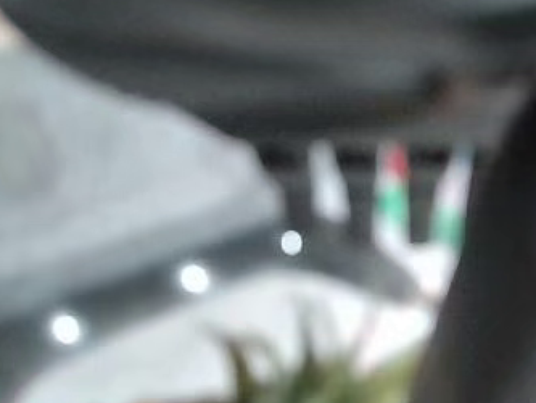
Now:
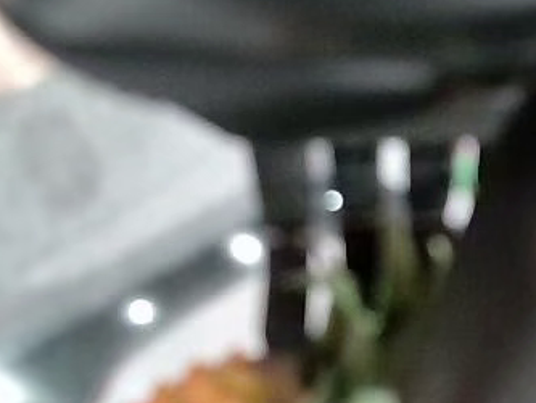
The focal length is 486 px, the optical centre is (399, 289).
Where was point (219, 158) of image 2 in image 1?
[188, 177]
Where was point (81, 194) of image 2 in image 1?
[34, 188]
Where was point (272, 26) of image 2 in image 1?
on the gripper
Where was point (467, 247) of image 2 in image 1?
on the gripper
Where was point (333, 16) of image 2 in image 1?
on the gripper
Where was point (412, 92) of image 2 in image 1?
on the gripper
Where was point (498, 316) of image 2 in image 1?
on the gripper
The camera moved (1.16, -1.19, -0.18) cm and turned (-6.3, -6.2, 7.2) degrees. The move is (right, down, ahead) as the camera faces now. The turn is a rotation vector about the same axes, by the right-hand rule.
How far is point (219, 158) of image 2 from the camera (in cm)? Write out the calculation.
In image 1: (188, 177)
Lens distortion: small
Corrected for the turn = (188, 177) rotated by (6.3, 6.2, -7.2) degrees = (228, 149)
Shift in x = 228 - 219 = 9 px, too small to triangulate
Estimated depth ≈ 63.4 cm
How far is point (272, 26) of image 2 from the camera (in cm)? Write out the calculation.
In image 1: it moves with the camera, so can't triangulate
Estimated depth ≈ 4.5 cm
